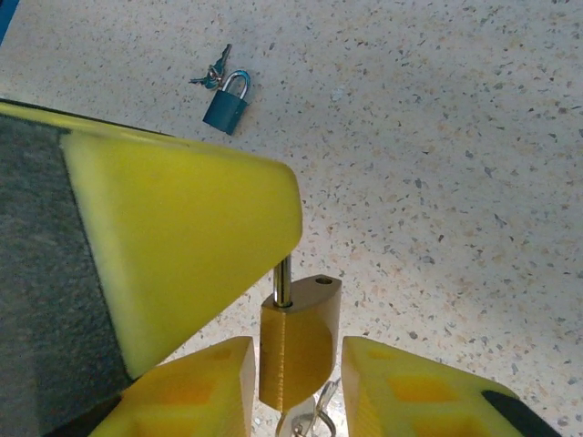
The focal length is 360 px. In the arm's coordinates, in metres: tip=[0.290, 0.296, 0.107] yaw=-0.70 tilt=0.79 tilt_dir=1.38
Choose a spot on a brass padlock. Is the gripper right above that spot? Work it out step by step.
Brass padlock: pixel (301, 328)
Where the gripper would land: (298, 354)
Offset right in the picture ≈ 0.003 m
Offset up in the picture ≈ 0.008 m
Picture right, in the arm's axes = (cos(yaw), sin(yaw)) = (cos(-0.70), sin(-0.70)) = (0.765, -0.644)
Picture up, in the arm's axes = (-sin(yaw), cos(yaw)) = (0.644, 0.765)
Move = offset right * picture right + offset up * picture up = 0.003 * (0.765, -0.644) + 0.008 * (0.644, 0.765) = (0.007, 0.004) m
Target = tip + move = (0.290, 0.296) + (0.007, 0.004) = (0.297, 0.300) m
Length of the move = sqrt(0.007^2 + 0.004^2) = 0.008 m
Lined up (within 0.02 m)? 0.008 < 0.02, so yes
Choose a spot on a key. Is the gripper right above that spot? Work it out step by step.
Key: pixel (218, 69)
Where the gripper would land: (298, 354)
Offset right in the picture ≈ -0.103 m
Offset up in the picture ≈ 0.172 m
Picture right, in the arm's axes = (cos(yaw), sin(yaw)) = (cos(-0.70), sin(-0.70)) = (0.765, -0.644)
Picture up, in the arm's axes = (-sin(yaw), cos(yaw)) = (0.644, 0.765)
Move = offset right * picture right + offset up * picture up = -0.103 * (0.765, -0.644) + 0.172 * (0.644, 0.765) = (0.032, 0.198) m
Target = tip + move = (0.290, 0.296) + (0.032, 0.198) = (0.322, 0.494) m
Length of the move = sqrt(0.032^2 + 0.198^2) = 0.201 m
Lined up (within 0.02 m)? 0.201 >= 0.02, so no
